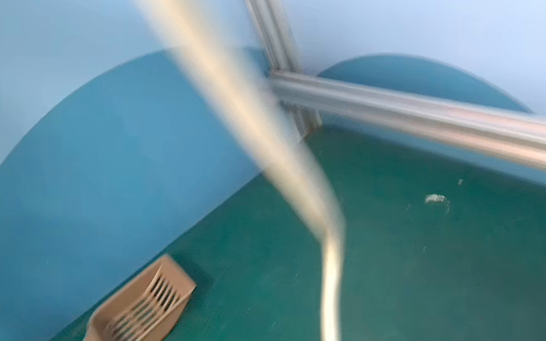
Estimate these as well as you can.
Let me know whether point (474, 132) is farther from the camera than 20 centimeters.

Yes.

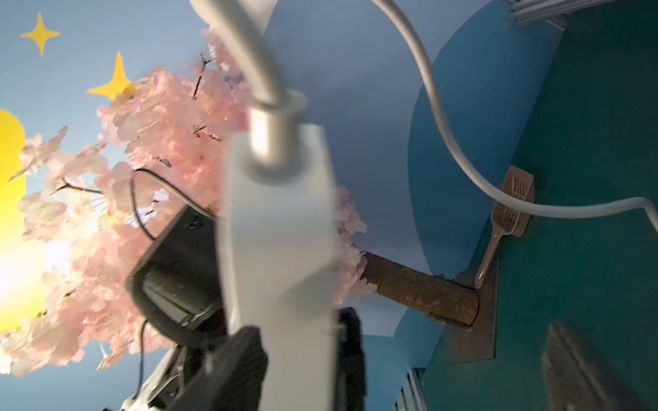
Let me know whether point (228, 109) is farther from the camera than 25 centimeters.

Yes.

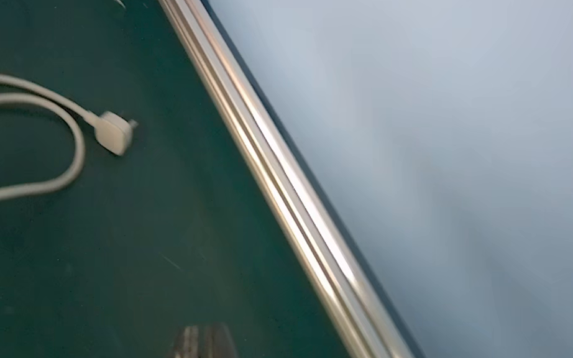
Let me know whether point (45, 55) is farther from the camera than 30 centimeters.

Yes.

